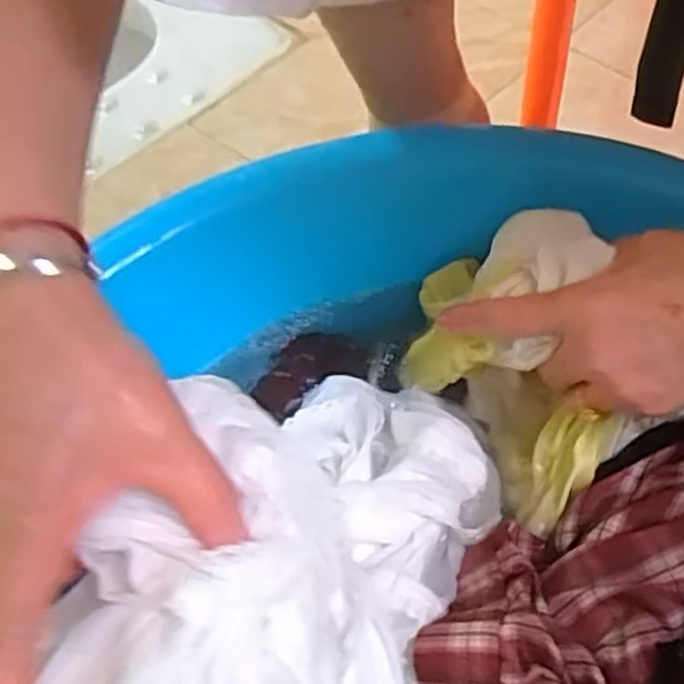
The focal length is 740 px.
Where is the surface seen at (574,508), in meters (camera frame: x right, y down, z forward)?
(0.119, 0.085, 0.358)

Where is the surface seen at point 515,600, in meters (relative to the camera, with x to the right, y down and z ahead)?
(0.085, 0.127, 0.344)

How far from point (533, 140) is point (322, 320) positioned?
166mm

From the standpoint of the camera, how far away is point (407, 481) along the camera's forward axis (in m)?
0.376

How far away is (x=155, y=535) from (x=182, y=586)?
2.3 cm

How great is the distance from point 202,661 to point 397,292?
274 millimetres

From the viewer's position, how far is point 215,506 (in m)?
0.275

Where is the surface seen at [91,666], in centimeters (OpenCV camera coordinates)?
(-8.1, 11.1, 26.5)

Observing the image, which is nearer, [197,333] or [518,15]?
[197,333]

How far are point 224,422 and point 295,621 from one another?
0.092 meters

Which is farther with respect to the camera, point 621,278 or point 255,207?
point 255,207

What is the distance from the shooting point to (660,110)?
49.9 cm

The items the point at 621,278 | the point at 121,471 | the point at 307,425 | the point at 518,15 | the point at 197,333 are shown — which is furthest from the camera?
the point at 518,15

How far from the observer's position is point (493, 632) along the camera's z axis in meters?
0.327

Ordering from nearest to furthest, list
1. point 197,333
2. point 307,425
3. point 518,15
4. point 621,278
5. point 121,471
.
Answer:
point 121,471 < point 621,278 < point 307,425 < point 197,333 < point 518,15

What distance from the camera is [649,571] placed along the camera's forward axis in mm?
314

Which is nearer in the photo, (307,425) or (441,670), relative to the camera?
(441,670)

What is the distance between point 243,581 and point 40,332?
10.5 centimetres

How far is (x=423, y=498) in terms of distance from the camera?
14.69 inches

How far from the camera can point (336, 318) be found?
48.0cm

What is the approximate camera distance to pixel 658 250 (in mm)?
310

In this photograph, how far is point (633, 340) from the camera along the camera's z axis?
303mm

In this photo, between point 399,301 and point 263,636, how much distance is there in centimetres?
25.4
